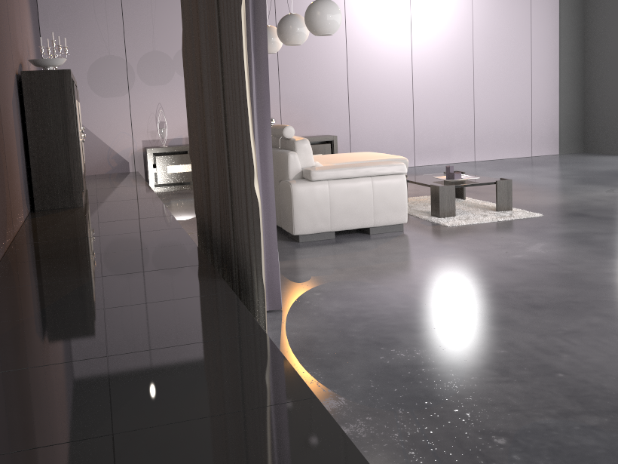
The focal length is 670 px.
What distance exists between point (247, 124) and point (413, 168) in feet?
23.2

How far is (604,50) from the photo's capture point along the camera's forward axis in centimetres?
999

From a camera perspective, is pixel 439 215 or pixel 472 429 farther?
pixel 439 215

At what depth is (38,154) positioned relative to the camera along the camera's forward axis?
508 centimetres

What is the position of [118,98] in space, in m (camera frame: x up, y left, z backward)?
(1.70, 2.42, -8.35)

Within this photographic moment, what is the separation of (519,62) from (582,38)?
3.95 feet

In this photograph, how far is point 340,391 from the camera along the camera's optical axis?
244 cm

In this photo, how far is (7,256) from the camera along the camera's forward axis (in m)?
3.52

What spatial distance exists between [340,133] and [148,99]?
2.68 metres

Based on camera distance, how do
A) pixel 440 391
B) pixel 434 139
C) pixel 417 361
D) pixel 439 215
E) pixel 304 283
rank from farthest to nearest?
pixel 434 139
pixel 439 215
pixel 304 283
pixel 417 361
pixel 440 391

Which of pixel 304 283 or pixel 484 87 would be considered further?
pixel 484 87

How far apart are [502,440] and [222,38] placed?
2093mm

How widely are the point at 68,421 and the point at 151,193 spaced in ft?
14.3

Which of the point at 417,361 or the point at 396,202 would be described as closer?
the point at 417,361

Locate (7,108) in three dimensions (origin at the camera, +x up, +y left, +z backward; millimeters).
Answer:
(810, 1977, -4286)

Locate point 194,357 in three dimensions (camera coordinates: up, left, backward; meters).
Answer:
(-0.37, 0.34, -2.00)

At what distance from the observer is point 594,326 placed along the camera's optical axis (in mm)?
2984

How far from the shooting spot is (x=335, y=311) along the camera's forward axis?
3344mm

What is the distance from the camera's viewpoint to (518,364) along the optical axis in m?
2.62

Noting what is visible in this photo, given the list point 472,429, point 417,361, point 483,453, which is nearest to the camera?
point 483,453

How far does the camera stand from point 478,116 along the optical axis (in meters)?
10.00

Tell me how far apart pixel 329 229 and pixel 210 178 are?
1425 mm

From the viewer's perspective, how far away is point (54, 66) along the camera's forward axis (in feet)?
17.8
